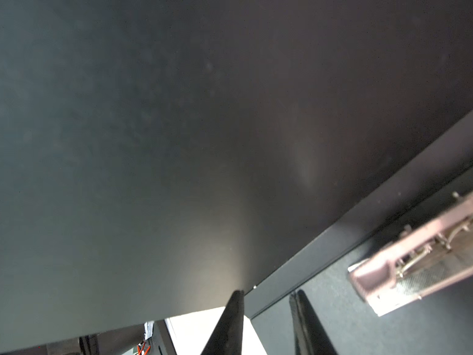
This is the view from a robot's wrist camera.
the metal clip seen at (451, 229) side relative to gripper (left/right): right
the metal clip seen at (451, 229) distance from lens: 93mm
